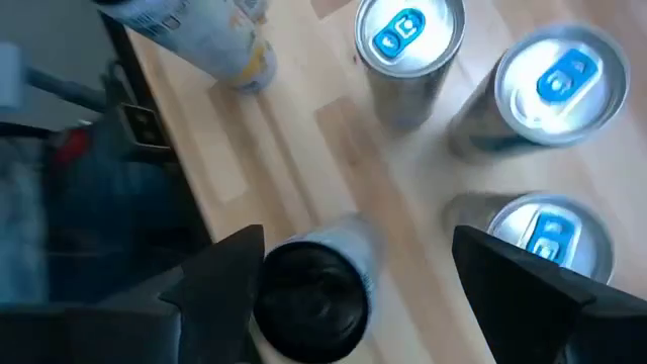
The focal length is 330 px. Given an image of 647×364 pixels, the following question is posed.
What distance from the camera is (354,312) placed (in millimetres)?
132

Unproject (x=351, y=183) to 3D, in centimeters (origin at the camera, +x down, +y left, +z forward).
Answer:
(-0.1, -2.1, 28.9)

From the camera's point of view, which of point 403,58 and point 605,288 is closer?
point 605,288

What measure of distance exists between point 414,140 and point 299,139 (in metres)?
0.101

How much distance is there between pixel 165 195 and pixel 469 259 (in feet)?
1.017

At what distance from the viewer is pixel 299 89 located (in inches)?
11.78

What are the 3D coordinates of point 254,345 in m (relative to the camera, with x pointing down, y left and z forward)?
(0.152, 0.070, 0.310)

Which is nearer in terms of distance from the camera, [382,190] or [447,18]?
[447,18]

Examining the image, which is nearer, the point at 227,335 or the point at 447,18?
the point at 227,335

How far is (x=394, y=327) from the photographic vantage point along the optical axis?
28.1cm

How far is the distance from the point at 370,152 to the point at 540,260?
21.2 centimetres

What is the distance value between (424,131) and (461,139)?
0.045m

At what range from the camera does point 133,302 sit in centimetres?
5.9

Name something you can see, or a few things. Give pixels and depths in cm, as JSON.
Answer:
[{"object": "dark-topped can", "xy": [314, 293], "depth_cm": 13.5}]

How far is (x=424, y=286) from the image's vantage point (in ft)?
0.903

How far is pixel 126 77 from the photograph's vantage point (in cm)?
33.6

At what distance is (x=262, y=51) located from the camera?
0.275 meters

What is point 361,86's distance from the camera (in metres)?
0.287
